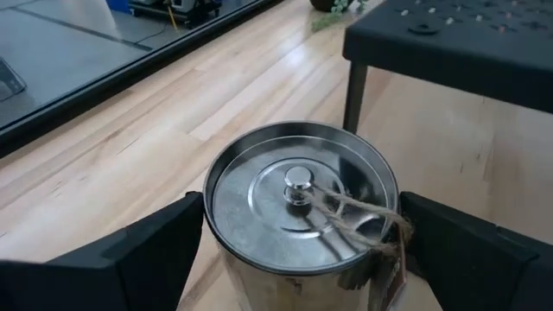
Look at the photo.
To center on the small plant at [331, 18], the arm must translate right.
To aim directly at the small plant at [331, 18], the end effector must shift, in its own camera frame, up.
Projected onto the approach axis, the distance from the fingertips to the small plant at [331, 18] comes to 42.2 cm.
